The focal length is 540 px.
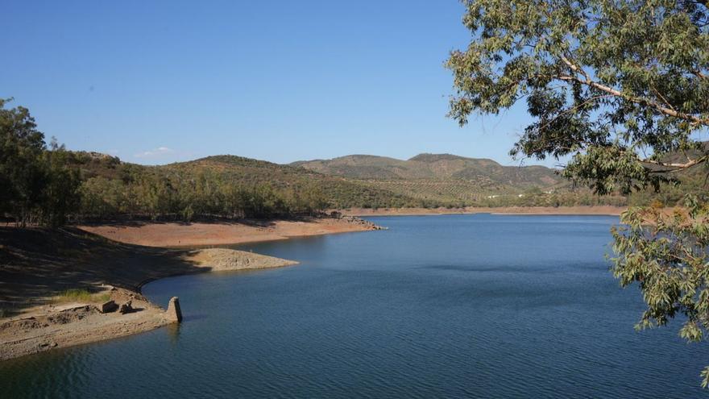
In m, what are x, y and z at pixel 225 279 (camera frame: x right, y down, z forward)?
(-10.04, 6.19, 42.22)

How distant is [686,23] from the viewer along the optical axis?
1034cm

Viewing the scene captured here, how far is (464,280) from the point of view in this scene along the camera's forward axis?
133 feet

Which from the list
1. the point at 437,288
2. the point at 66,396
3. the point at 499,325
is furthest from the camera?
the point at 437,288

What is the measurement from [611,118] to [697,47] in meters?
2.31

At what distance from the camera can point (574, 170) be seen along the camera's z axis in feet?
37.1

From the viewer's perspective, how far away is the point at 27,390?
18031 mm

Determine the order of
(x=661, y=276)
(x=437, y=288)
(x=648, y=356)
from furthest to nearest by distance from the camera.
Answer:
(x=437, y=288) > (x=648, y=356) > (x=661, y=276)

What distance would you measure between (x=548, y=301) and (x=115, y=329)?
23.3m

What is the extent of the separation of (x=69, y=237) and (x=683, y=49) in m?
46.2

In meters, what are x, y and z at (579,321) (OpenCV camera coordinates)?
(11.11, 6.00, 26.83)

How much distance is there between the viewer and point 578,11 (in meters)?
11.5

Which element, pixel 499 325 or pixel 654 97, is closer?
pixel 654 97

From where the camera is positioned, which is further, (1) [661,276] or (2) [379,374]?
(2) [379,374]

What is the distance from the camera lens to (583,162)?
10914mm

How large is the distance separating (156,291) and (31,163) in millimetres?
13121

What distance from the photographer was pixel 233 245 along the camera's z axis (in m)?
71.2

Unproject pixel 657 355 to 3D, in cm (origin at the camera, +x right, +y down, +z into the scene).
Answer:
(1162, 599, 2084)

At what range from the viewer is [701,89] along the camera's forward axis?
10.2 metres

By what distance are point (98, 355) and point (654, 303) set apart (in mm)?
20115

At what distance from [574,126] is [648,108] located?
1.47m

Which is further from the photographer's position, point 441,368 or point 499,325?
point 499,325

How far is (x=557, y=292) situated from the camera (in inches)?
1374
